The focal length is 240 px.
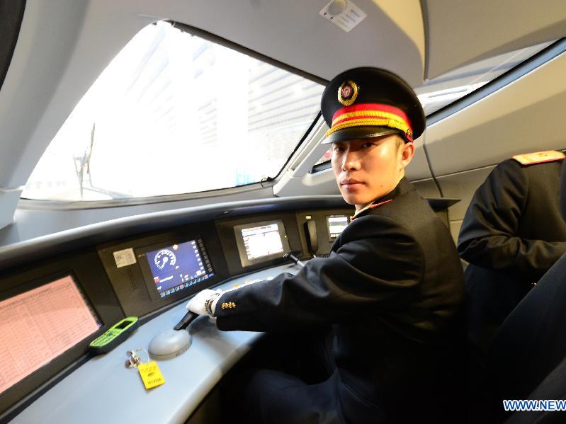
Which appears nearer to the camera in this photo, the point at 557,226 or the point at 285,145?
the point at 557,226

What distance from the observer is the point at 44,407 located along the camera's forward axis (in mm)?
711

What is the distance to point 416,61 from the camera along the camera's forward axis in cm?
121

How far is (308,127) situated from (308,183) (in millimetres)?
699

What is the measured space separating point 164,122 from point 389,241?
4.99 ft

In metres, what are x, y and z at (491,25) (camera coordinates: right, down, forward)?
(0.97, -0.87, 1.06)

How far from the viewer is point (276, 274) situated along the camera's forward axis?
167 centimetres

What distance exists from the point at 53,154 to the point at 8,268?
2.28ft

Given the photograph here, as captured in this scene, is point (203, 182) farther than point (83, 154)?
Yes

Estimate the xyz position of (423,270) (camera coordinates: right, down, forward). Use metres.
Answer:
(0.42, 0.17, 0.69)

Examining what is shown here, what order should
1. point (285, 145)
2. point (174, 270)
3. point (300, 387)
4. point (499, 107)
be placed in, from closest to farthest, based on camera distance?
point (300, 387) < point (174, 270) < point (499, 107) < point (285, 145)

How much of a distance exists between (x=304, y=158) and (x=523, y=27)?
5.29 feet

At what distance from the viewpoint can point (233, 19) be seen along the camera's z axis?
3.06 feet

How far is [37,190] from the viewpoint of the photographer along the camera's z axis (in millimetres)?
1274

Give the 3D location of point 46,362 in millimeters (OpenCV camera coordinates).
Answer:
(-743, 474, 802)

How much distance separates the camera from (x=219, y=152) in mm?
2016

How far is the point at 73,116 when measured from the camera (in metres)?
1.10

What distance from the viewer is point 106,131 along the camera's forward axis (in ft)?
4.49

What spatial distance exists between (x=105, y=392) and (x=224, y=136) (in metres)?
1.62

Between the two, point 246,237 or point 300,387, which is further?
point 246,237

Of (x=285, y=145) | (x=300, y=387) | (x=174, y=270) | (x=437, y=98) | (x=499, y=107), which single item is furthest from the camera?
(x=285, y=145)

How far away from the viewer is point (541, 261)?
1.00 metres

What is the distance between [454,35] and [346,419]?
65.9 inches
